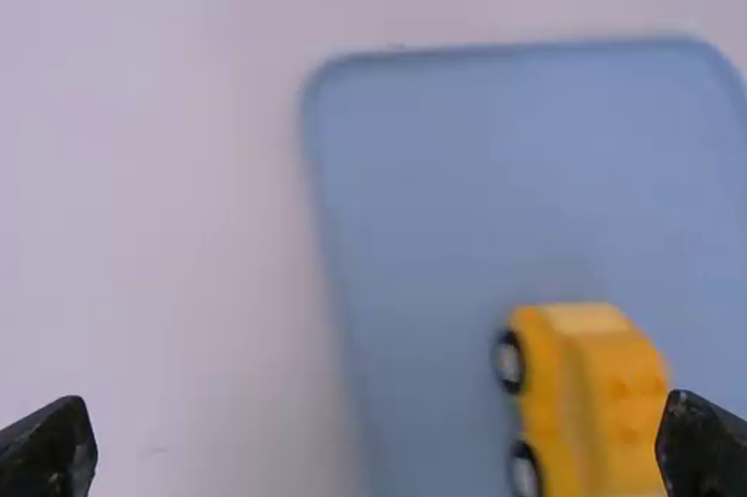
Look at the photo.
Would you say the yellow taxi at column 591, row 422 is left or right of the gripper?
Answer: Right
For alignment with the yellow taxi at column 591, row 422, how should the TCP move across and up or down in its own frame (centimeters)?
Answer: Right by 8.1 cm, down by 9.3 cm
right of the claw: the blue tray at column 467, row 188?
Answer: Yep
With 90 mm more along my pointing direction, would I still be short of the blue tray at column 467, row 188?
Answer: Yep
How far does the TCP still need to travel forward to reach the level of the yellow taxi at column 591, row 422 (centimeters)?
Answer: 9.1 cm
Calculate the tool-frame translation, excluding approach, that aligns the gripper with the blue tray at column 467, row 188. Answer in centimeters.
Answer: Right by 4.6 cm, down by 4.6 cm
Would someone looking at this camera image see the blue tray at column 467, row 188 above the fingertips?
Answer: Yep
